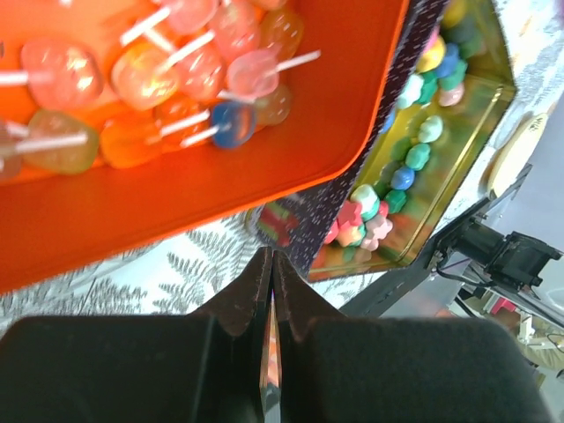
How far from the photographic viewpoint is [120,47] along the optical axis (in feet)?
0.391

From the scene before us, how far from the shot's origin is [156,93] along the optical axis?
0.129 metres

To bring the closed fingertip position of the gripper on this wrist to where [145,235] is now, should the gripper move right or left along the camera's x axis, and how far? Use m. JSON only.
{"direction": "left", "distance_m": 0.037}

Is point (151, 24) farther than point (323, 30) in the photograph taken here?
No

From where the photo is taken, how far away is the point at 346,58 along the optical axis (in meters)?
0.143

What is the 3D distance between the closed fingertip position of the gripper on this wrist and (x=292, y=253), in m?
0.041

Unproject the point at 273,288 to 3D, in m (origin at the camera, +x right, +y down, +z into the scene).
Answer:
(0.000, 0.022, 0.102)

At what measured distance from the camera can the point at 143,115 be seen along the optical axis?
0.133 meters

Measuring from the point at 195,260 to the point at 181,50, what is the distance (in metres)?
0.117

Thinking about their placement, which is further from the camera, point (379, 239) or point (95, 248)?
point (379, 239)

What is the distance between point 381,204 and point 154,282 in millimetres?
198

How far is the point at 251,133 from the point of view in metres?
0.169

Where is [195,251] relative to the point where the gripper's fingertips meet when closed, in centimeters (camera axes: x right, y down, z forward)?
(-4.5, 0.3, 5.1)

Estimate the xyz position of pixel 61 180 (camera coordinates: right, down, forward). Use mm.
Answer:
(-78, -12, 124)

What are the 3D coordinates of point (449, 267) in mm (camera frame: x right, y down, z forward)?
(319, 96, 627)

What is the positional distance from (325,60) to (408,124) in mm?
160

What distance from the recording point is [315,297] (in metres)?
0.091

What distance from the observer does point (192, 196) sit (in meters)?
0.123

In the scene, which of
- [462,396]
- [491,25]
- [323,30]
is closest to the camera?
[462,396]

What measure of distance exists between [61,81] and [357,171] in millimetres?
124

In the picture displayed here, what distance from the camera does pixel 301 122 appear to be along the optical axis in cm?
17.1

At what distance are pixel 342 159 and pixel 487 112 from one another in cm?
20.3

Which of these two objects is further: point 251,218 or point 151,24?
point 251,218

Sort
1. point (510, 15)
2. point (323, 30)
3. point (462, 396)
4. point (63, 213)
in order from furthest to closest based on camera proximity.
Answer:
point (510, 15)
point (323, 30)
point (63, 213)
point (462, 396)

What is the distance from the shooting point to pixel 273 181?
138 mm

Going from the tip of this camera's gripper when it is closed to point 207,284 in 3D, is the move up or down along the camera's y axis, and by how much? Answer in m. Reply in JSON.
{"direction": "down", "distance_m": 0.027}

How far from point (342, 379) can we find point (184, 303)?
202 mm
